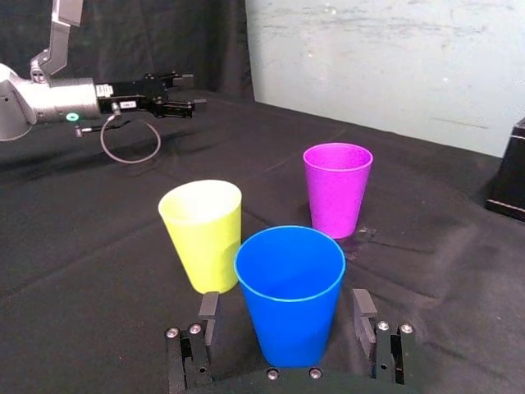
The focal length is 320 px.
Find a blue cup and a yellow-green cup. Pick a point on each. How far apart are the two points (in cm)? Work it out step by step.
Blue cup: pixel (291, 289), depth: about 22.8 cm
Yellow-green cup: pixel (203, 234), depth: about 22.7 cm
Offset across the image: about 7.3 cm
Depth offset = 22.8 - 22.7 = 0.1 cm
Total distance = sqrt(offset across the image^2 + depth offset^2) = sqrt(7.3^2 + 0.1^2) = 7.3 cm
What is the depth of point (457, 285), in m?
0.26
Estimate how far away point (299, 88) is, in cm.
103.3
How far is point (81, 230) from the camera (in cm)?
36.8
